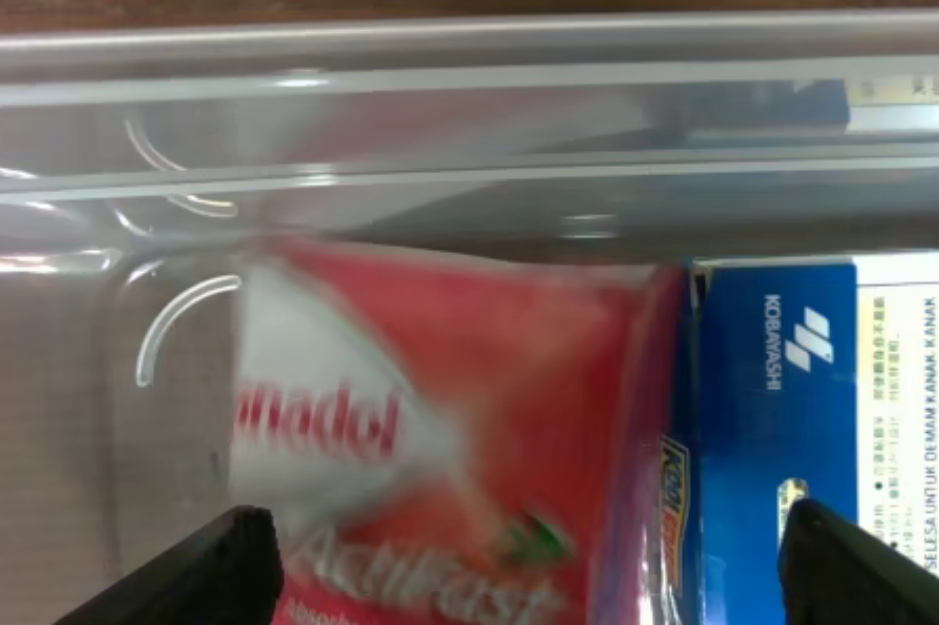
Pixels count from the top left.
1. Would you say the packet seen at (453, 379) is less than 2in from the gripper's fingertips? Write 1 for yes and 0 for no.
1
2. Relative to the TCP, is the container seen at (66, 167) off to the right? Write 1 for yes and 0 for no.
0
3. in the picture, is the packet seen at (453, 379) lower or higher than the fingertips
higher
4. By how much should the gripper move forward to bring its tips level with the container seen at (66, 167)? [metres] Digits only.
0.073
